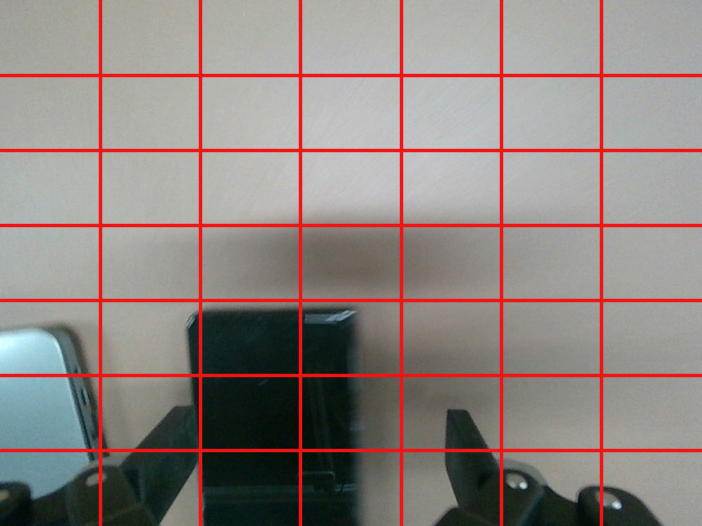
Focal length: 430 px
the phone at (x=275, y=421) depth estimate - 167 millimetres
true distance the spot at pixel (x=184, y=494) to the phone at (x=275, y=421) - 75 millimetres
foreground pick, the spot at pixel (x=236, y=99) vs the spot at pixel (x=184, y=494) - the spot at pixel (x=236, y=99)
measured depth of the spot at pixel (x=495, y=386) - 179 millimetres
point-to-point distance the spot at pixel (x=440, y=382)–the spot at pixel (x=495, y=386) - 23 millimetres
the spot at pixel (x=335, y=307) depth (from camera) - 179 millimetres
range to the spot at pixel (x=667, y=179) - 162 millimetres
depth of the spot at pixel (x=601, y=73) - 159 millimetres
